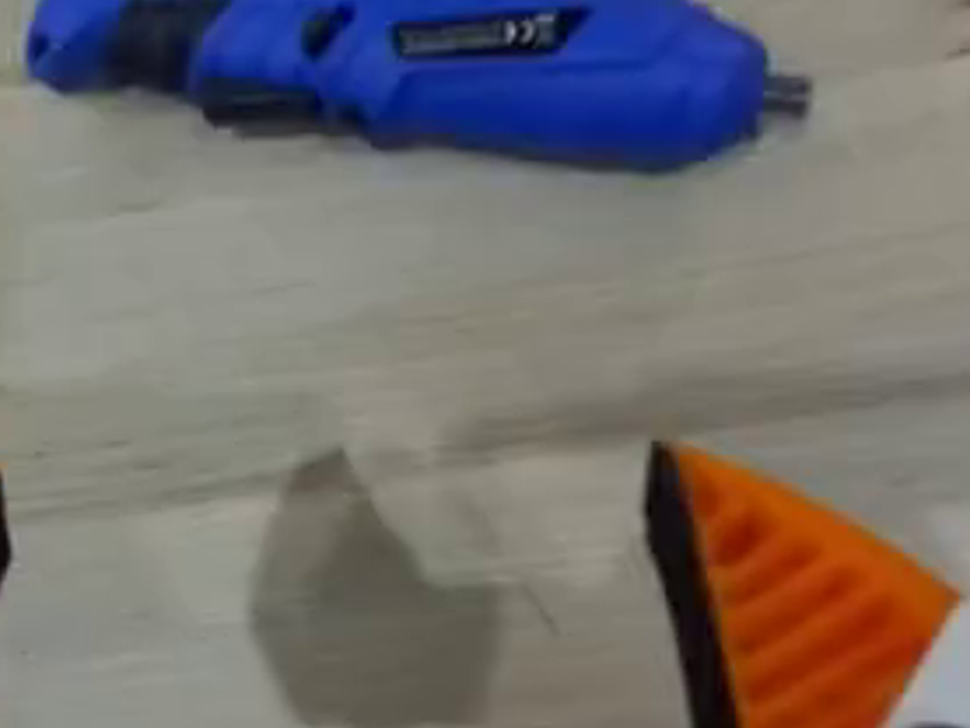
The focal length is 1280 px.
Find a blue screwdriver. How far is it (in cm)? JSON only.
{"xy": [400, 47], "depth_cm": 33.4}
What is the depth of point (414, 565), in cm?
36.5
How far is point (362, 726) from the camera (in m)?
0.36
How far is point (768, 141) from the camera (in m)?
0.36
